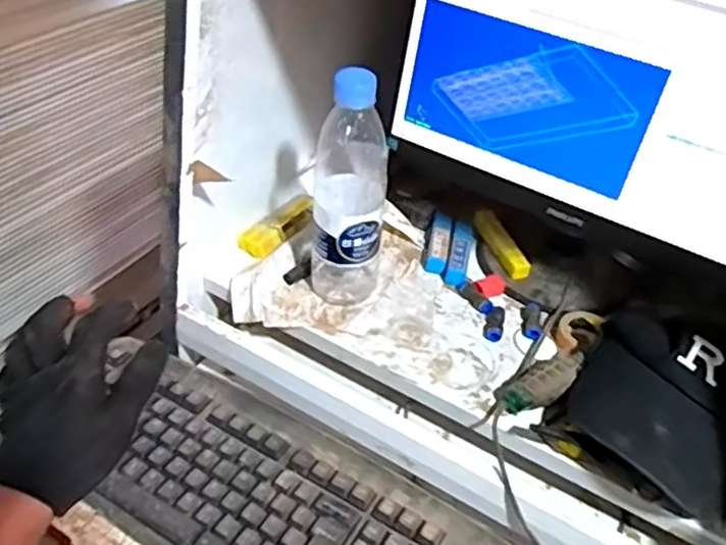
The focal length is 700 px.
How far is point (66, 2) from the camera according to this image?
5.773 ft

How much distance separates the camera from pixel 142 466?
0.558 m

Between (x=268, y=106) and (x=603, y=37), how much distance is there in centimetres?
31.3

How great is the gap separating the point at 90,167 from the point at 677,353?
1601 millimetres

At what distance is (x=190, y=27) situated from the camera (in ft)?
1.659

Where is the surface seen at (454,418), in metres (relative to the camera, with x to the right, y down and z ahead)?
(0.078, 0.125, 0.595)

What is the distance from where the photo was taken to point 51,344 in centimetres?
51.9

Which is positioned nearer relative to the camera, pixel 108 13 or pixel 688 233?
pixel 688 233

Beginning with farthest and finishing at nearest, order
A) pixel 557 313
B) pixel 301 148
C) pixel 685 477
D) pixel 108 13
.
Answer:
pixel 108 13 > pixel 301 148 > pixel 557 313 > pixel 685 477

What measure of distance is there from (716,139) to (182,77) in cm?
44.1

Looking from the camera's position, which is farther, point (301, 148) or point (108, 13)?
point (108, 13)

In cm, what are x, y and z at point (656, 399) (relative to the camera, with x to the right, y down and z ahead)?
(22.1, 9.6, 52.6)

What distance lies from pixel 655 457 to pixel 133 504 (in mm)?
389

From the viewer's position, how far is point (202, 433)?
59.1 cm

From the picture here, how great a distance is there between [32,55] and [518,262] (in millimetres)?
1321

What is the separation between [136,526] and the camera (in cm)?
52.9

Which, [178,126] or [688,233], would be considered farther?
[688,233]

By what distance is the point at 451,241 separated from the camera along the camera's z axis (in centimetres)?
73.4

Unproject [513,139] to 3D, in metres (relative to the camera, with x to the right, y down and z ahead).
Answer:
(0.148, -0.131, 0.685)

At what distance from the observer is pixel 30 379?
0.504 meters

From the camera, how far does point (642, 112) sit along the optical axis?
23.95 inches

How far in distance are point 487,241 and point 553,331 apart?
12.4 centimetres

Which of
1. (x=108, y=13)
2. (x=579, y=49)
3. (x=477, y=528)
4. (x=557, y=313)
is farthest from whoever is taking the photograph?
(x=108, y=13)
